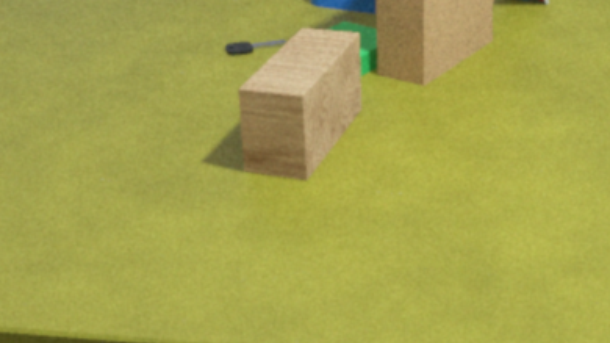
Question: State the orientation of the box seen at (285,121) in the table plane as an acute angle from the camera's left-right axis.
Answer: roughly 69 degrees

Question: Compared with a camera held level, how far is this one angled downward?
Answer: roughly 27 degrees

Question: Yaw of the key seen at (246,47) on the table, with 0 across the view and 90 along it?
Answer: roughly 13 degrees

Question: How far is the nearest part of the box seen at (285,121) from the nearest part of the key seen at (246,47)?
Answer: roughly 12 centimeters

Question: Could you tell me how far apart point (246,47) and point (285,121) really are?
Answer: roughly 24 centimeters

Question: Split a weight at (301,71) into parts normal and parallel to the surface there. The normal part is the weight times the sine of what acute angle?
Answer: roughly 90 degrees

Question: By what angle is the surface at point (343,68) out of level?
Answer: roughly 90 degrees

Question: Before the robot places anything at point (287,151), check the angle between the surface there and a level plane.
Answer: roughly 90 degrees

